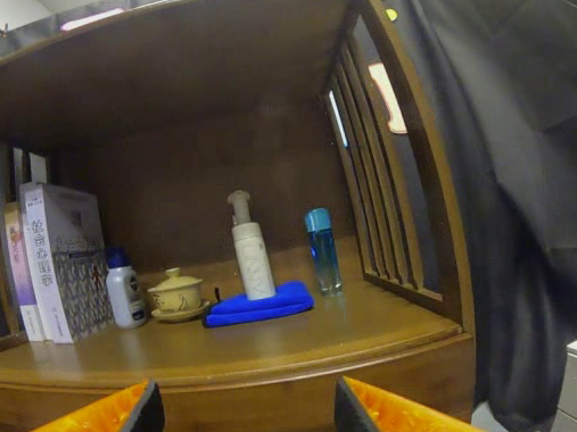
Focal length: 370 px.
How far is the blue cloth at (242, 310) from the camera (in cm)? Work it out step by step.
Physical size ≈ 13.7 cm
Edges: (205, 320), (308, 293)
Size in the image = √((308 - 205)² + (320 - 293)²) = 106 px
Distance = focal length · physical size / size in the image = 370 · 13.7 / 106 = 47.8 cm
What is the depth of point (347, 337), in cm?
32.5
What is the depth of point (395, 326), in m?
0.32
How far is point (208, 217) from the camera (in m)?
0.65
